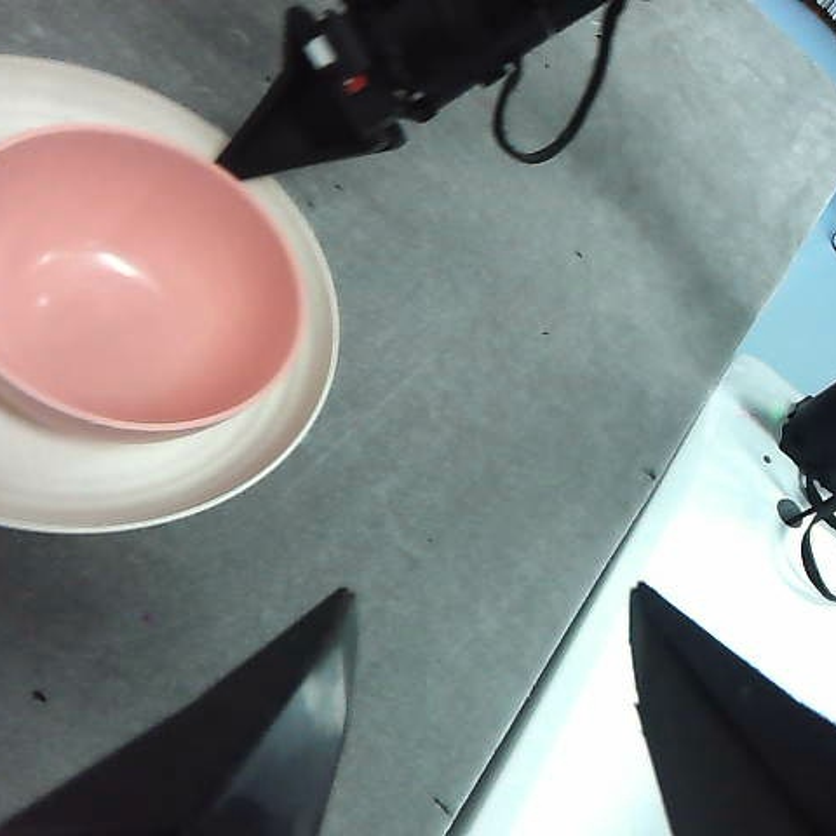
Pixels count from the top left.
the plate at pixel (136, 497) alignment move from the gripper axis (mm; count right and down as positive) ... [-136, 61]
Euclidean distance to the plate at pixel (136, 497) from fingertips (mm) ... 222
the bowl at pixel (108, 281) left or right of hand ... left
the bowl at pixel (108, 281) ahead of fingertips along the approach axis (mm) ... 235
